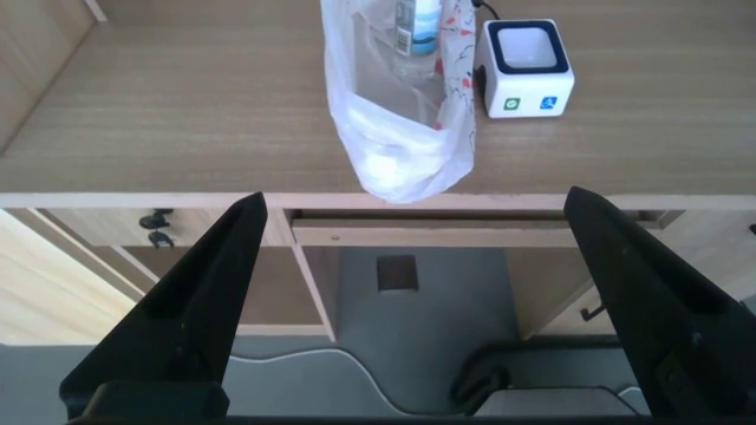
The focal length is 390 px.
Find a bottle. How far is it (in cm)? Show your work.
Location: (408, 65)
Edge pixels: (395, 41), (438, 42)
Apparent span = √((438 - 395)² + (42 - 41)²) = 43 px
True span ≈ 5.1 cm
Depth = focal length × true span / apparent span = 390 × 5.1 / 43 = 46.3 cm
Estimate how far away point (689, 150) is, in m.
0.459
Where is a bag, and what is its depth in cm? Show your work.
Location: (405, 124)
Edge pixels: (328, 101), (473, 101)
Apparent span = 473 - 328 = 145 px
True span ≈ 12.9 cm
Depth = focal length × true span / apparent span = 390 × 12.9 / 145 = 34.7 cm
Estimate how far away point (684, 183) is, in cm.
43.2
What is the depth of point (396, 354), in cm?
101.9
